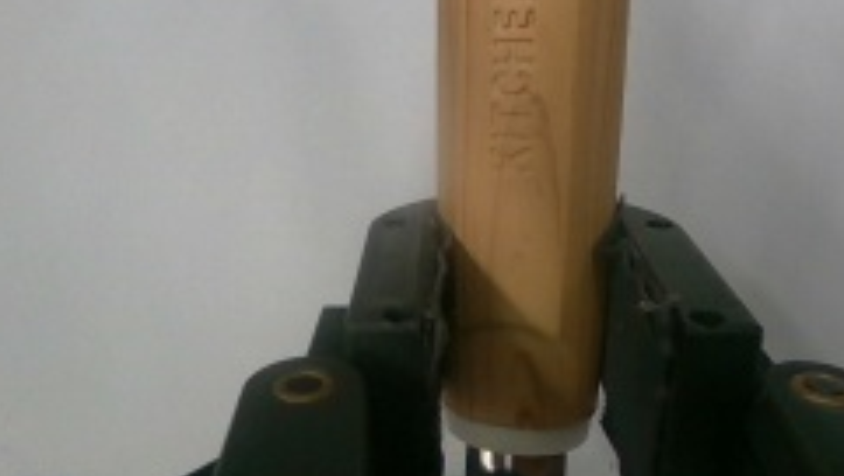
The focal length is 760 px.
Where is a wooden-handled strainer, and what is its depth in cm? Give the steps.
Pixel: (530, 131)
Endpoints: (439, 116), (618, 124)
Size in the image = √((618 - 439)² + (124 - 116)²) = 179 px
True size ≈ 2.2 cm
Depth = focal length · true size / size in the image = 760 · 2.2 / 179 = 9.3 cm
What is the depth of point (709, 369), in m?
0.074
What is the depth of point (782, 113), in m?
0.176
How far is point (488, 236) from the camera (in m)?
0.095
